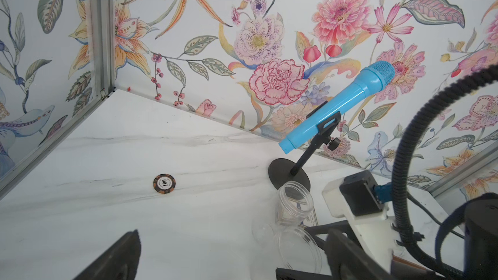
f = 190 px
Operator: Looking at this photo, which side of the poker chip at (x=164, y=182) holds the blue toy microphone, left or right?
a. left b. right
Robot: b.
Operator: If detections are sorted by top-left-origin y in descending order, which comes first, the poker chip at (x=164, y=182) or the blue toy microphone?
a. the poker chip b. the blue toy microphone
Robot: a.
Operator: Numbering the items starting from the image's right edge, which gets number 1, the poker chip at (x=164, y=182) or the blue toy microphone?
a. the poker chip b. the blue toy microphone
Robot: b.
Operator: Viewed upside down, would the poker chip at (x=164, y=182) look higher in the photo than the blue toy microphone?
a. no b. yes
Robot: b.
